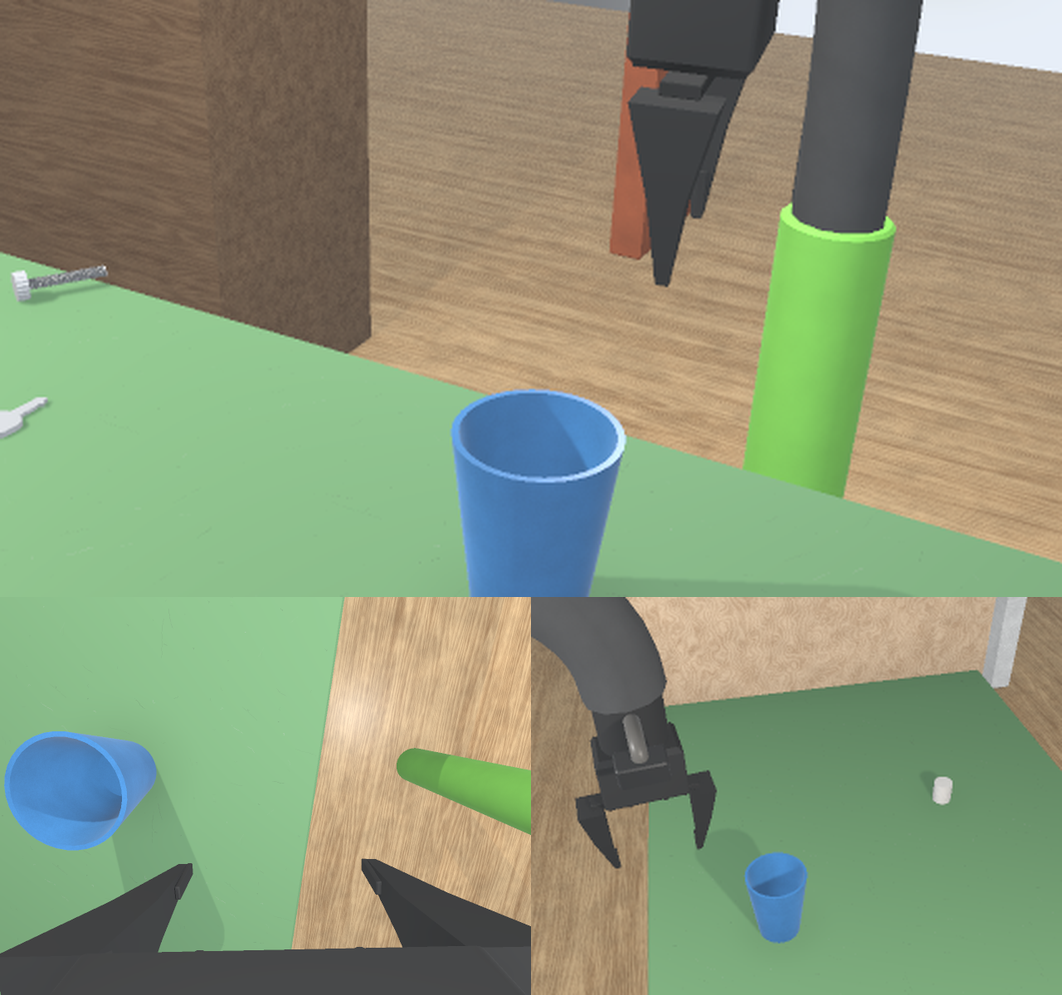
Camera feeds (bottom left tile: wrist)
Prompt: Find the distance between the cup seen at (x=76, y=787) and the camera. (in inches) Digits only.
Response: 10.2

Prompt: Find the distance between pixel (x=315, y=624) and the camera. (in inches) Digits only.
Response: 10.5

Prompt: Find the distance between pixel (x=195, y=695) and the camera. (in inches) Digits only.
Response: 10.9

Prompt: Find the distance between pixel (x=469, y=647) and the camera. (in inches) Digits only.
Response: 34.5

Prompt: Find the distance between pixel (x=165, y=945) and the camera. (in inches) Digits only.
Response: 12.8

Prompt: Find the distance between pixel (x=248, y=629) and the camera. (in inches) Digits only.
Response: 10.5

